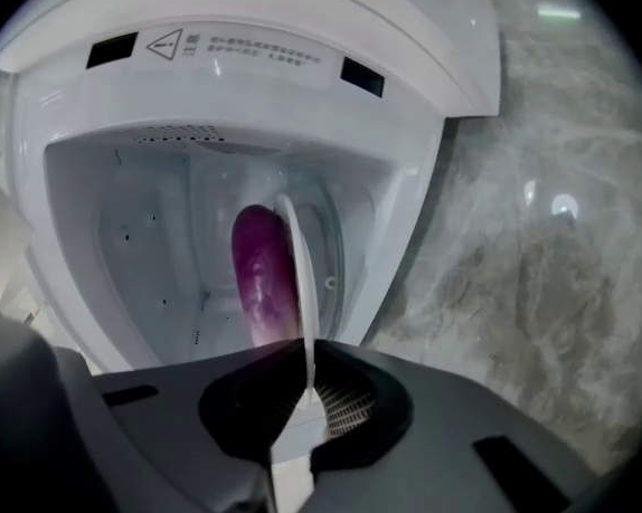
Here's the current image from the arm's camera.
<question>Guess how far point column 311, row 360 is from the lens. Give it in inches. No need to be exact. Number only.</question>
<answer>4</answer>
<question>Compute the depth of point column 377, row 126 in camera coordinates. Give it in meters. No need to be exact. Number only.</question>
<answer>0.07</answer>
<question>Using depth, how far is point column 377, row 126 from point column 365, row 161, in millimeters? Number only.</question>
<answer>20</answer>
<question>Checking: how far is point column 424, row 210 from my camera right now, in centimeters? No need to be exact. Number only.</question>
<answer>12</answer>
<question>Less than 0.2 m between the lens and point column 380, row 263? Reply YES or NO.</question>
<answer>YES</answer>
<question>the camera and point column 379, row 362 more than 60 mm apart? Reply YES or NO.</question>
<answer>YES</answer>
